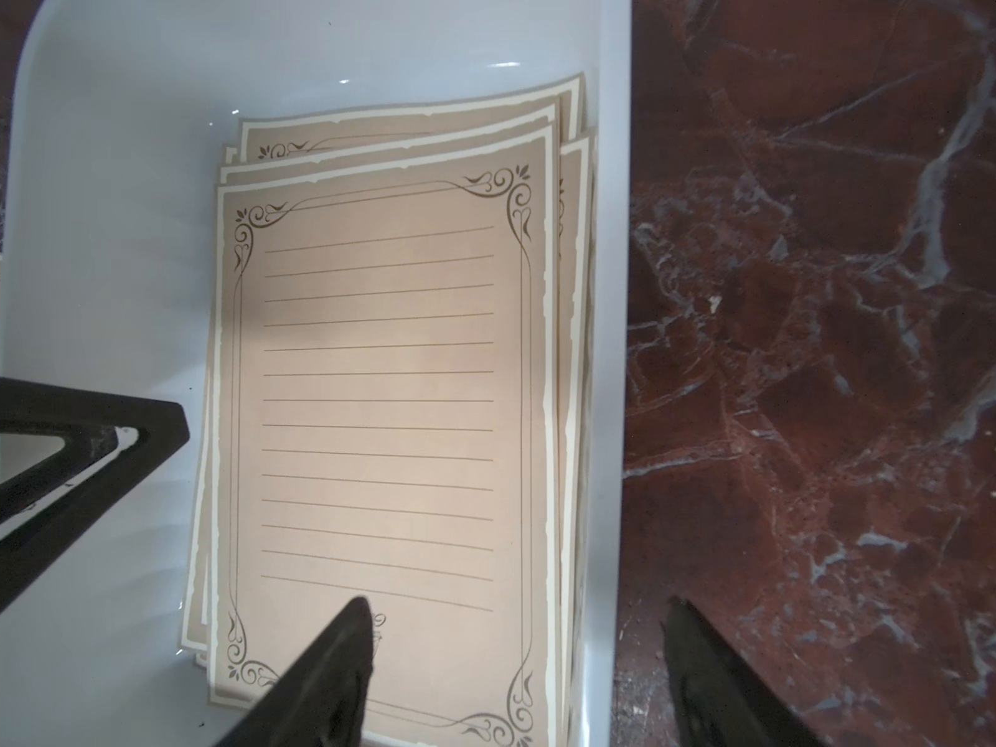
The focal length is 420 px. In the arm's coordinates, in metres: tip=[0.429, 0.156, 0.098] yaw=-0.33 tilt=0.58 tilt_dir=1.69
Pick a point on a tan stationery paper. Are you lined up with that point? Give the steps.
Tan stationery paper: pixel (386, 480)
Spot straight below the gripper: (570, 523)
Error right in the image ~ -0.087 m
Error up in the image ~ 0.010 m
Image right, in the arm's axes = (cos(yaw), sin(yaw)) = (cos(-0.33), sin(-0.33)) = (0.946, -0.324)
Image up, in the arm's axes = (-sin(yaw), cos(yaw)) = (0.324, 0.946)
Move = error right * image right + error up * image up = -0.087 * (0.946, -0.324) + 0.010 * (0.324, 0.946) = (-0.079, 0.038) m
Goal = tip + move = (0.429, 0.156) + (-0.079, 0.038) = (0.350, 0.194) m
Length of the move = sqrt((-0.079)**2 + 0.038**2) = 0.088 m
Lined up (within 0.02 m)? 0.088 >= 0.02, so no
